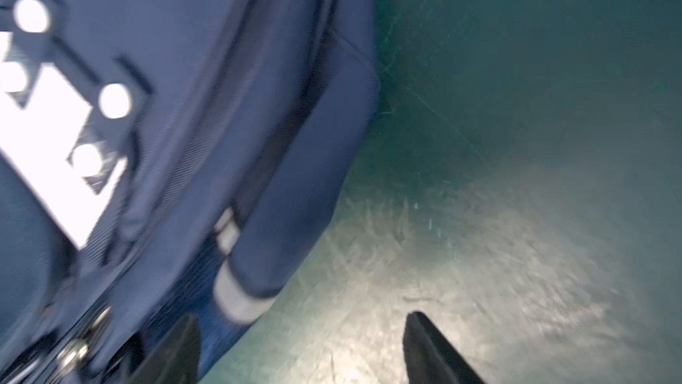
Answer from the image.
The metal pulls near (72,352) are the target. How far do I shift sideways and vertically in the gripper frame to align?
left 10.7 centimeters and down 6.0 centimeters
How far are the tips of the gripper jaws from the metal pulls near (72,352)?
about 12.9 centimeters
